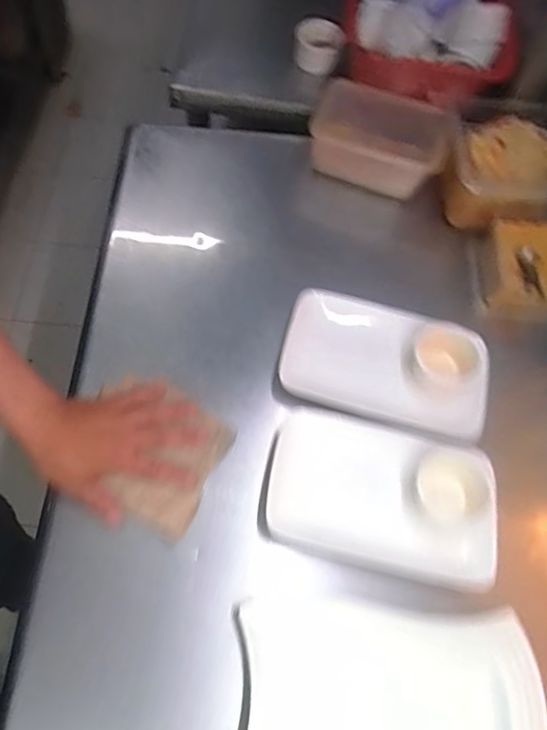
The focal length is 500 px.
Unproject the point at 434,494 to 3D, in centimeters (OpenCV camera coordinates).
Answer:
(15.5, 13.0, 50.9)

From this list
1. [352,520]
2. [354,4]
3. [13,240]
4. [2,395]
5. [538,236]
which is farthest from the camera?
[13,240]

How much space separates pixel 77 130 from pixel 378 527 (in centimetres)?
176.4

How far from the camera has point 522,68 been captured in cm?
66.7

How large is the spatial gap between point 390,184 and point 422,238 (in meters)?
0.082

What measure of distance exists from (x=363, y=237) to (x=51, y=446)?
1.536 feet

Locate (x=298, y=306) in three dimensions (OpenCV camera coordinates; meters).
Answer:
(0.024, -0.065, 0.591)

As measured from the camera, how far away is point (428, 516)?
1.644 feet

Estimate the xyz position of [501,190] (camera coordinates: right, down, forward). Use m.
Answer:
(0.259, -0.200, 0.640)

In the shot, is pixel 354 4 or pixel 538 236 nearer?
pixel 538 236

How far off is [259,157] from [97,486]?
1.707ft

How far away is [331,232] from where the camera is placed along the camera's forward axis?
0.704m

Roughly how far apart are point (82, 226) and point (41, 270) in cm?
19.9

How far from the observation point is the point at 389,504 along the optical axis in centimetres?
50.7

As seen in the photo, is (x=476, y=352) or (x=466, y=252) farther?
(x=466, y=252)

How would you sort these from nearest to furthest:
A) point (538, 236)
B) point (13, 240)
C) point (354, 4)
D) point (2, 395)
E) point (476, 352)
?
point (2, 395)
point (476, 352)
point (538, 236)
point (354, 4)
point (13, 240)

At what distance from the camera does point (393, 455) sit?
526mm

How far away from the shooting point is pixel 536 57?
2.158ft

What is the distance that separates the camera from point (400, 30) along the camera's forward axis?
0.704 meters

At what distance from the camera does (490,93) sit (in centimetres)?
69.3

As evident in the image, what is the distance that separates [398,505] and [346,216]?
39.1 centimetres

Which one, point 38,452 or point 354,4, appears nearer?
point 38,452

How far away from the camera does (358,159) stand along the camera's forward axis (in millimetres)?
683
